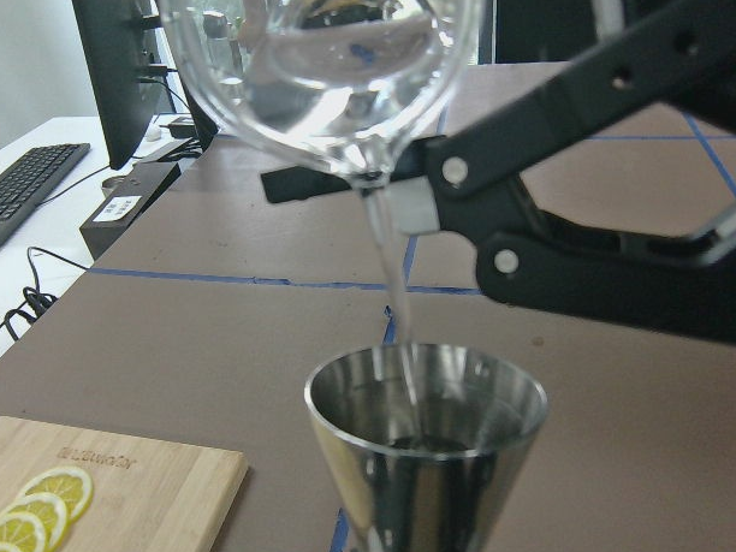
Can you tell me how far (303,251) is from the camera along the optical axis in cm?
69.3

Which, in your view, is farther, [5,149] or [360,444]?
[5,149]

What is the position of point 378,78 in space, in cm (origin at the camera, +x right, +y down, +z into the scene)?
(0.2, -4.2, 12.1)

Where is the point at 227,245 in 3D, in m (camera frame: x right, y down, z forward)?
(-0.180, -0.039, 0.720)

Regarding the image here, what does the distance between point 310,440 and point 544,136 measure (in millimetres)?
403

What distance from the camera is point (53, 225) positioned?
102.4 centimetres

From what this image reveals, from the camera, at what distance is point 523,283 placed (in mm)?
115

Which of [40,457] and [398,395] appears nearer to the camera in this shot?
[398,395]

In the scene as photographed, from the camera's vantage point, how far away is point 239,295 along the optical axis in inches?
24.90

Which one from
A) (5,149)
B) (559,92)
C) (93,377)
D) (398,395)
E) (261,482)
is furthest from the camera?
(5,149)

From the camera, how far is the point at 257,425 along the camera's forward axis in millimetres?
480

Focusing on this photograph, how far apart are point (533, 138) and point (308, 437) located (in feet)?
1.323

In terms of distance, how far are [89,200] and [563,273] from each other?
1.149 meters

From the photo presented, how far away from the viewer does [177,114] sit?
133.1cm

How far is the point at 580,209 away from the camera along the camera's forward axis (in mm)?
709

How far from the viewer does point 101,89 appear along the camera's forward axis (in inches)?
31.55

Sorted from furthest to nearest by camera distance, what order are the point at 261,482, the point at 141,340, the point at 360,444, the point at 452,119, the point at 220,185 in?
1. the point at 452,119
2. the point at 220,185
3. the point at 141,340
4. the point at 261,482
5. the point at 360,444

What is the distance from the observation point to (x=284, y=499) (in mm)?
421

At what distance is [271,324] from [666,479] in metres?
0.381

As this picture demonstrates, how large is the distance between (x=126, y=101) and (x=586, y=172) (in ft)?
2.338

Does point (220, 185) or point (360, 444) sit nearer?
point (360, 444)

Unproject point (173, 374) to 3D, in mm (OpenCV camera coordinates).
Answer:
(-187, 95, 540)

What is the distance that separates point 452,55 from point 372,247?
569 millimetres
